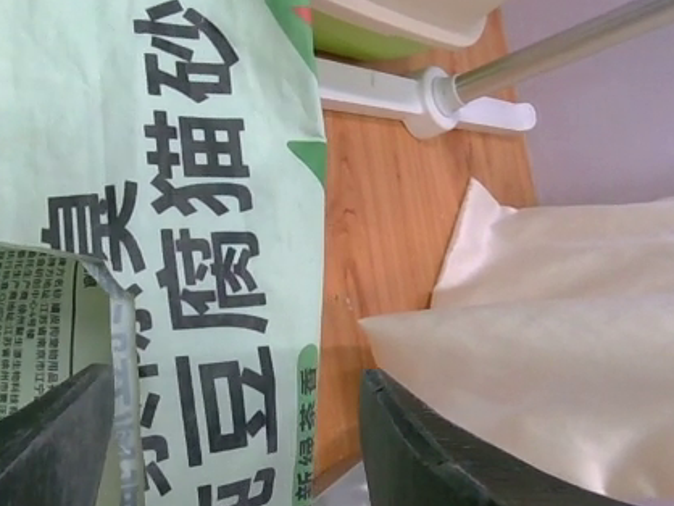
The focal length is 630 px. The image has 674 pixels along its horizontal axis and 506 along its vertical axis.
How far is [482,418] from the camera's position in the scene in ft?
1.18

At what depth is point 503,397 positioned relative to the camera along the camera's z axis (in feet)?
1.14

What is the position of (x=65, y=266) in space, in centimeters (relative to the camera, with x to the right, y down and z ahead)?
(-8.7, 0.4, 19.2)

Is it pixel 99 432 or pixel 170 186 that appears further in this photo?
pixel 170 186

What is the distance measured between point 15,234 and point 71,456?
61mm

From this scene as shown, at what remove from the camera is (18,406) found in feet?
0.60

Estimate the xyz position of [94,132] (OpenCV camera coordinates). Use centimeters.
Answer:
(-6.0, -3.0, 15.2)

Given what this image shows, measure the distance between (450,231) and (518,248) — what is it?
0.06 metres

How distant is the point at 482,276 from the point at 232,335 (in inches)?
16.09

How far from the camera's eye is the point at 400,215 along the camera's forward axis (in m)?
0.53

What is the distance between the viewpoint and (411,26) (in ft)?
1.41

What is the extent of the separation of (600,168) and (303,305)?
24.13 inches

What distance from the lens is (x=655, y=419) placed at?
0.32 metres

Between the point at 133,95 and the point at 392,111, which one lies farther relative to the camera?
the point at 392,111

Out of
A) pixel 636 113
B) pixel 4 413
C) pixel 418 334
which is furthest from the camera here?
pixel 636 113

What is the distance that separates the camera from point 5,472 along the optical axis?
79mm

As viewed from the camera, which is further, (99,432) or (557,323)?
(557,323)

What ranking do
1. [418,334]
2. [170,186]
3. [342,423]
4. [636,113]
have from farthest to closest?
1. [636,113]
2. [342,423]
3. [418,334]
4. [170,186]

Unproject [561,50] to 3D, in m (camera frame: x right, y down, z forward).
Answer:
(0.162, -0.147, 0.491)

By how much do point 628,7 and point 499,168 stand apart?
0.779 feet

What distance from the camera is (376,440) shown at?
12.8cm

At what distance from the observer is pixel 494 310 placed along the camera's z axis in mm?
350

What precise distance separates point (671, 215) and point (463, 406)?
0.26m
